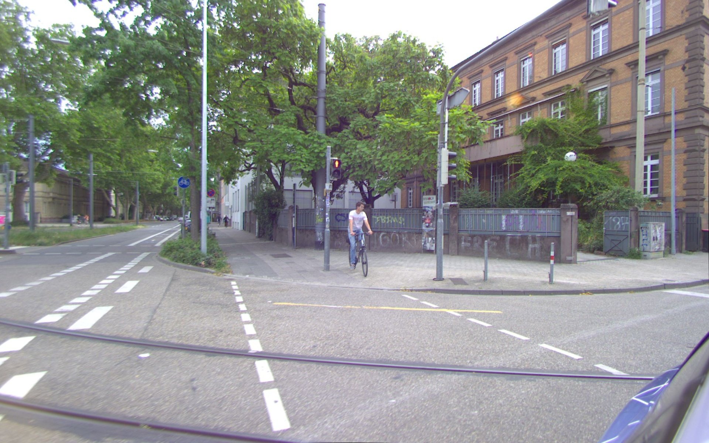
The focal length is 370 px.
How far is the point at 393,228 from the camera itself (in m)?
15.0

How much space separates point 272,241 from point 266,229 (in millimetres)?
1654

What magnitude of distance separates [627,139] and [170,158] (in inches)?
939

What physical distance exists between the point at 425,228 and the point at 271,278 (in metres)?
6.69

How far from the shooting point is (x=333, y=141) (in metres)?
14.9

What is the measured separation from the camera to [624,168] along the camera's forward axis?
21.0 metres

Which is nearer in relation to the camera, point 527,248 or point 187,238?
point 527,248

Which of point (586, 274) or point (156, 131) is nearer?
point (586, 274)

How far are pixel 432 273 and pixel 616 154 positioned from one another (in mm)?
18274

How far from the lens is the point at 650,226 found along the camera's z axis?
14150 millimetres

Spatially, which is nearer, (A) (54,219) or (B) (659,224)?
(B) (659,224)

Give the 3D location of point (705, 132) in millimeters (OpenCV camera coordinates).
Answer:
(17197, -3962, 17745)

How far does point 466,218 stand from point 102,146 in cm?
4312

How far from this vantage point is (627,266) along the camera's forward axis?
11.8 m

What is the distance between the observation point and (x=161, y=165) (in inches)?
553

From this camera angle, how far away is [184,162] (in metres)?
14.1

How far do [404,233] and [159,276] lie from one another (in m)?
8.84

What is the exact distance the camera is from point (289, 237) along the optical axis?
670 inches

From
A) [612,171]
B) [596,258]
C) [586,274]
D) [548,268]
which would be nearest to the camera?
[586,274]

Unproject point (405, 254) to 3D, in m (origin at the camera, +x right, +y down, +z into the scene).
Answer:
(2.09, 1.34, 13.72)

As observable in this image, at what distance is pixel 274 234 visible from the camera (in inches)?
814

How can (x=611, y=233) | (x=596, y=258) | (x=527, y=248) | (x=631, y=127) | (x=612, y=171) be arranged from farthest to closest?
(x=631, y=127) > (x=612, y=171) > (x=611, y=233) > (x=596, y=258) > (x=527, y=248)

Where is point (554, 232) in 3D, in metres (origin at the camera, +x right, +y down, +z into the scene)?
(6.97, 0.49, 12.49)
